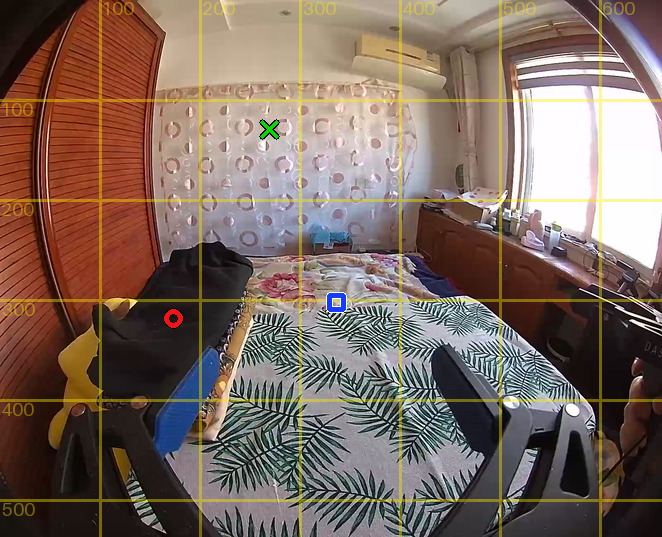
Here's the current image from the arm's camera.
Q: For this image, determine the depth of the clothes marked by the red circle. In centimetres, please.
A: 29
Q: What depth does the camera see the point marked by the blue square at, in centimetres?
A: 107
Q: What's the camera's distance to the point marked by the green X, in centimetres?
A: 174
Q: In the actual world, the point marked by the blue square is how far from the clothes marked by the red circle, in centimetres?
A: 82
